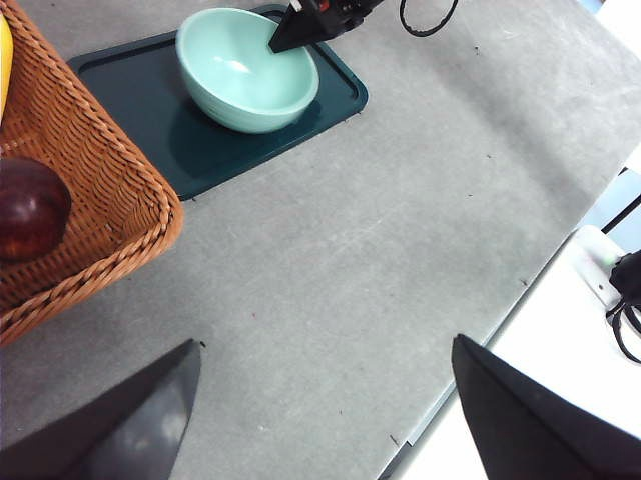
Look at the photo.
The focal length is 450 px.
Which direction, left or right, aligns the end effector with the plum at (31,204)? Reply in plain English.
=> Easy: left.
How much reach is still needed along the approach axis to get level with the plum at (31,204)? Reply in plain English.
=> Close to 15.6 centimetres.
